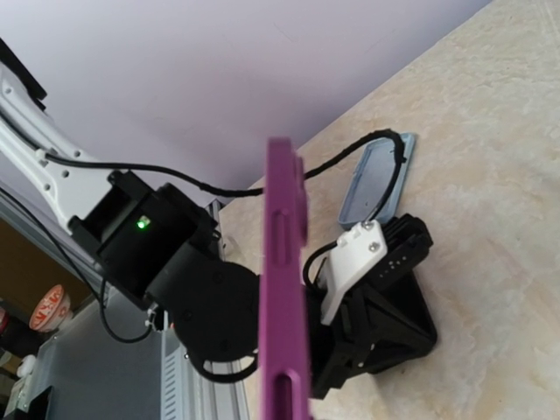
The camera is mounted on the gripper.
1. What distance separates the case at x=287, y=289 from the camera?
Approximately 8.0 cm.
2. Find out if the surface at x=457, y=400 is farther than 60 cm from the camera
Nope.
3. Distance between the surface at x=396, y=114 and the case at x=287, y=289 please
Approximately 61.2 cm.
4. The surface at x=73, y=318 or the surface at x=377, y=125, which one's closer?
The surface at x=377, y=125.
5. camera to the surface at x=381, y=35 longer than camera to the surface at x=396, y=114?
Yep.
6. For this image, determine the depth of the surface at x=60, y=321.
Approximately 87.5 cm.
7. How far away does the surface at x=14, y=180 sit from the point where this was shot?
Approximately 73.8 cm.
